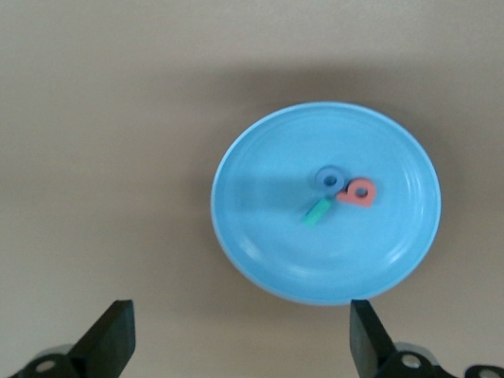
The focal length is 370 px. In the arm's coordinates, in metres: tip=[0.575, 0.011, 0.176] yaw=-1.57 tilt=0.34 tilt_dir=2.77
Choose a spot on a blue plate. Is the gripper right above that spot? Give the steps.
Blue plate: at (359, 250)
Spot straight below the gripper: (279, 160)
Gap right in the image ≈ 0.076 m
Gap up in the image ≈ -0.090 m
Image right, in the arm's axes = (cos(yaw), sin(yaw)) = (cos(-1.57), sin(-1.57)) = (0.001, -1.000)
Image up, in the arm's axes = (-sin(yaw), cos(yaw)) = (1.000, 0.001)
Move = gap right · image right + gap up · image up = 0.076 · (0.001, -1.000) + (-0.090) · (1.000, 0.001) = (-0.090, -0.076) m
Target = tip + move = (0.575, 0.011) + (-0.090, -0.076) = (0.485, -0.065) m
Length of the move = √((-0.090)² + (-0.076)²) = 0.118 m
Lined up (within 0.02 m)? 0.118 ≥ 0.02, so no
